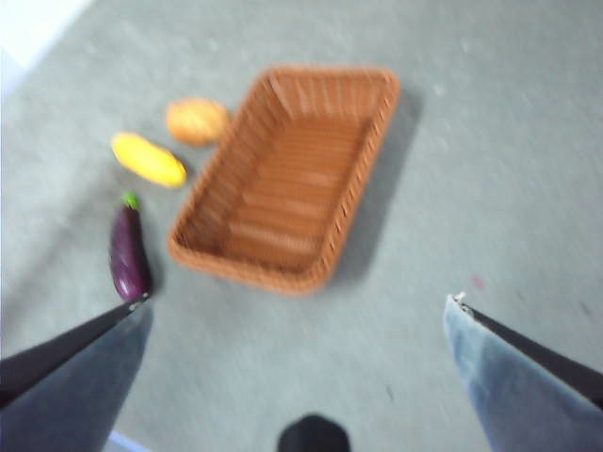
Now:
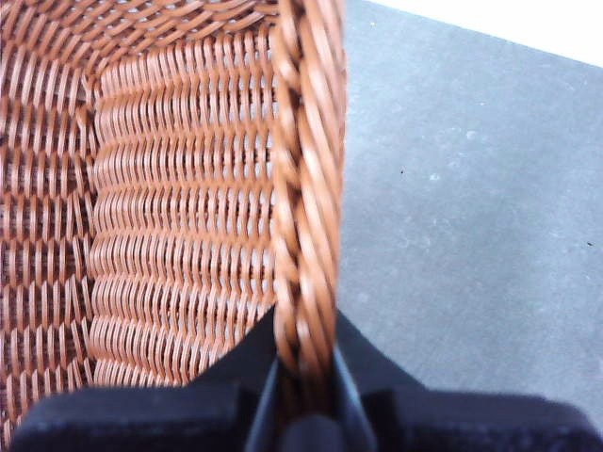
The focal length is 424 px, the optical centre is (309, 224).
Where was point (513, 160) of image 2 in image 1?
[513, 56]
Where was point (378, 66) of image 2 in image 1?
[366, 19]
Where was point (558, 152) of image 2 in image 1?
[556, 38]
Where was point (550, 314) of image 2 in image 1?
[582, 176]
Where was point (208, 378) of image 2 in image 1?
on the gripper
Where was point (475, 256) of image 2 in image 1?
[492, 145]
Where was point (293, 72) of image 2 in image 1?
moved
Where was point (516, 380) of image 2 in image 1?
[560, 242]
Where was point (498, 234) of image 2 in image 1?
[512, 121]
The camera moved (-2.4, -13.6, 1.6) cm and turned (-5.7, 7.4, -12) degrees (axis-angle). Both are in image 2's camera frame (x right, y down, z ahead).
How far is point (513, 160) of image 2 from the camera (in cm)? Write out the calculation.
In image 1: (513, 56)
Lens distortion: small
Corrected for the turn = (513, 56) rotated by (5.7, -7.4, 12) degrees = (489, 57)
Disparity in y = 57 - 160 = -103 px
Pixels from centre = 57 - 224 = -167 px
Depth = (focal length × move down - pixels from centre × move ahead) / disparity = (424 × (-13.6) - (-167) × 1.6) / (-103) = (-5766.4 - (-267.2)) / (-103) = -5499.2 / (-103) = 53.4 cm
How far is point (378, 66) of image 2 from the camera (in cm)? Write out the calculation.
In image 1: (366, 19)
Lens distortion: small
Corrected for the turn = (366, 19) rotated by (5.7, -7.4, 12) degrees = (360, -20)
Disparity in y = -20 - 66 = -86 px
Pixels from centre = -20 - 224 = -244 px
Depth = (focal length × move down - pixels from centre × move ahead) / disparity = (424 × (-13.6) - (-244) × 1.6) / (-86) = (-5766.4 - (-390.4)) / (-86) = -5376 / (-86) = 62.5 cm
